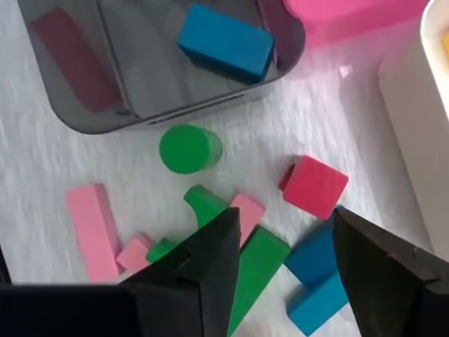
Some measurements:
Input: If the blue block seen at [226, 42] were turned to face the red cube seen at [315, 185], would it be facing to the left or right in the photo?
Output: right
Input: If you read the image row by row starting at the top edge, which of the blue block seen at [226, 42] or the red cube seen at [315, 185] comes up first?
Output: the blue block
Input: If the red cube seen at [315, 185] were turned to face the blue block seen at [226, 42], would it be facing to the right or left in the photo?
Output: left
